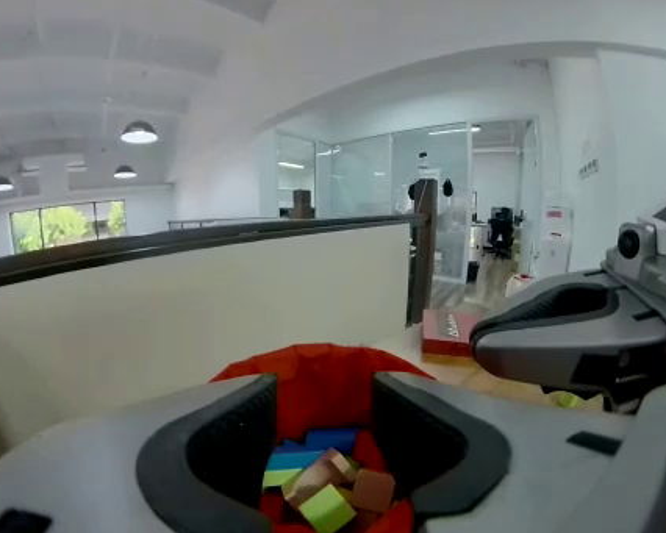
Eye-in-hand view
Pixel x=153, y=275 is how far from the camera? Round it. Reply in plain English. Seen from the camera, pixel x=153, y=275 lies at a depth of 34 cm.
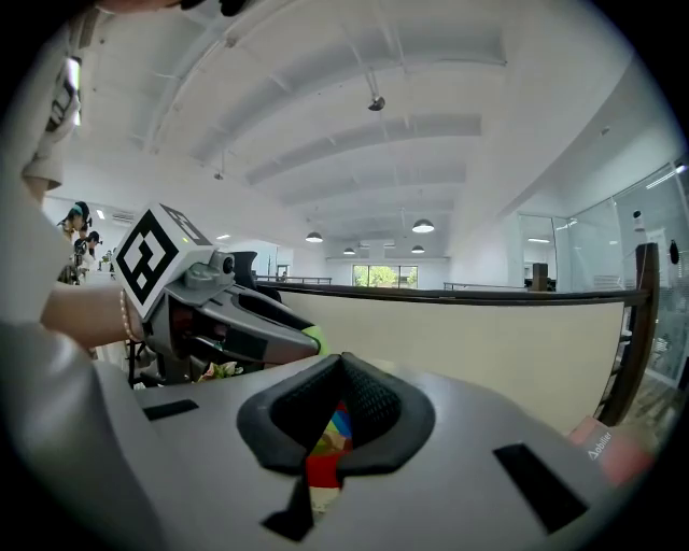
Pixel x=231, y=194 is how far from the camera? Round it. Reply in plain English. Seen from the camera, pixel x=231, y=194 lies at a depth of 377 cm.
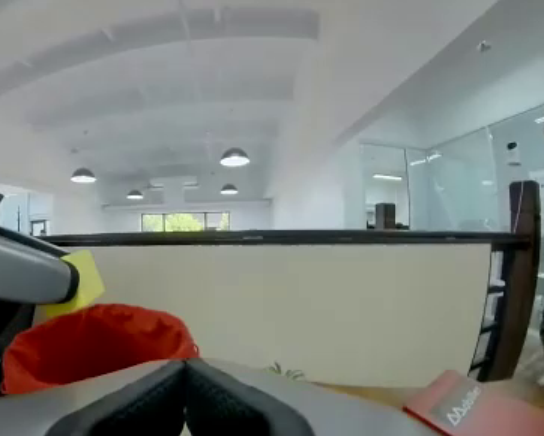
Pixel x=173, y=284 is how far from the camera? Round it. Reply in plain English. Seen from the camera, pixel x=173, y=284 lies at a depth of 50 cm.
